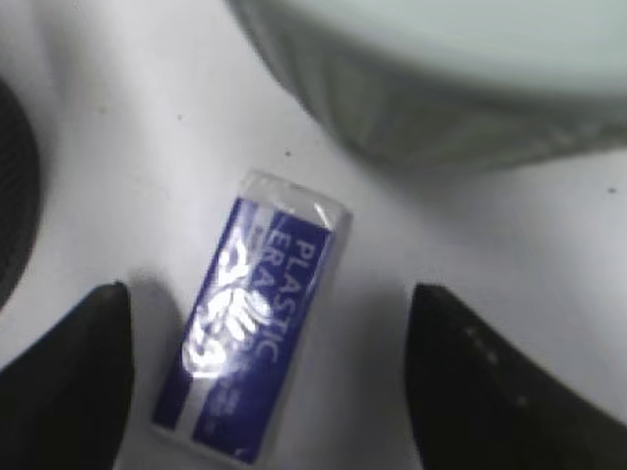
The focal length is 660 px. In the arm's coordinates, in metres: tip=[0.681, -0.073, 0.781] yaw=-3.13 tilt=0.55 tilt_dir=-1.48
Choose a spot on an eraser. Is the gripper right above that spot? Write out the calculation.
Eraser: pixel (252, 338)
Spot straight below the gripper: (265, 327)
Gap right in the image ≈ -0.003 m
Gap up in the image ≈ -0.003 m
Image right, in the arm's axes = (cos(yaw), sin(yaw)) = (cos(-3.13), sin(-3.13)) = (-1.000, -0.012)
Image up, in the arm's axes = (-sin(yaw), cos(yaw)) = (0.012, -1.000)
Move = gap right × image right + gap up × image up = -0.003 × (-1.000, -0.012) + (-0.003) × (0.012, -1.000) = (0.003, 0.003) m
Target = tip + move = (0.681, -0.073) + (0.003, 0.003) = (0.684, -0.070) m
Distance to move = √(0.003² + 0.003²) = 0.004 m
Lined up (within 0.02 m)? 0.004 < 0.02, so yes
